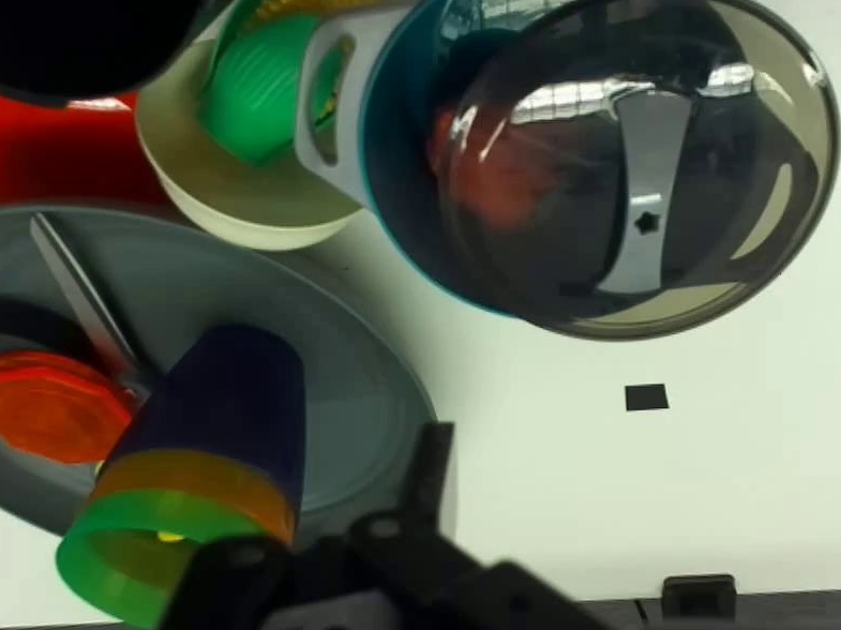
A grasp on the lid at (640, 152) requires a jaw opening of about one hundred seven millimetres.
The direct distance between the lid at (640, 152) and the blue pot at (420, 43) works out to sixty-five millimetres.
